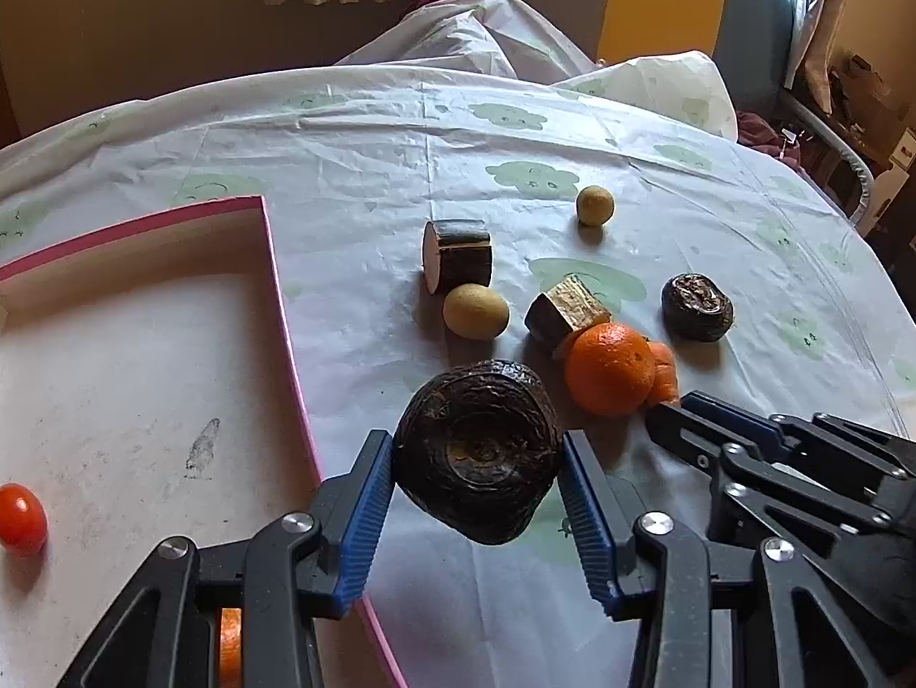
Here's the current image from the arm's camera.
The dark wrinkled fruit at (478, 438) — how wide is it in reality? Tell me briefly.
The width of the dark wrinkled fruit at (478, 438) is 4.4 cm.

What's the z-distance of the pink-rimmed tray from the camera? Tell me briefly.
Measured from the camera, the pink-rimmed tray is 14.2 cm away.

